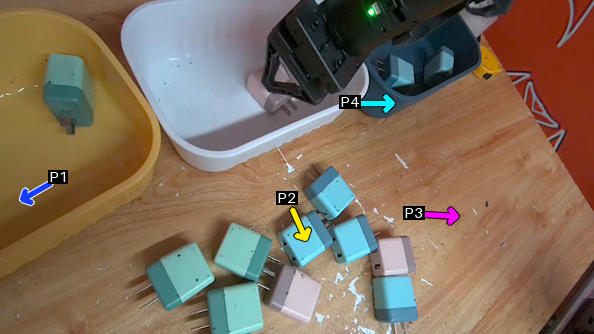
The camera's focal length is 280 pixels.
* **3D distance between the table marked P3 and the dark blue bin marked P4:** 185 millimeters.
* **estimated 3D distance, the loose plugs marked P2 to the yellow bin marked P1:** 252 millimeters.
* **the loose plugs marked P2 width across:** 50 millimeters.
